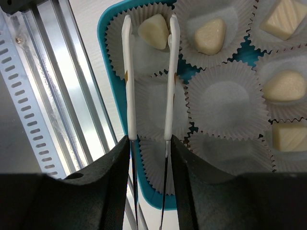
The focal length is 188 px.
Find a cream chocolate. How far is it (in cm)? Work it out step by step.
Position in the image: (153, 30)
Endpoints: (143, 39), (167, 27)
Size in the image = √((167 - 143)² + (39 - 27)²) = 27 px
Physical size ≈ 2.4 cm
Depth = focal length × physical size / size in the image = 188 × 2.4 / 27 = 16.7 cm
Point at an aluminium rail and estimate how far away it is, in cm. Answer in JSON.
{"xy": [72, 95], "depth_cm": 23.5}
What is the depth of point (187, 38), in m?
0.177
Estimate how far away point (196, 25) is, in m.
0.181
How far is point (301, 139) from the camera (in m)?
0.169
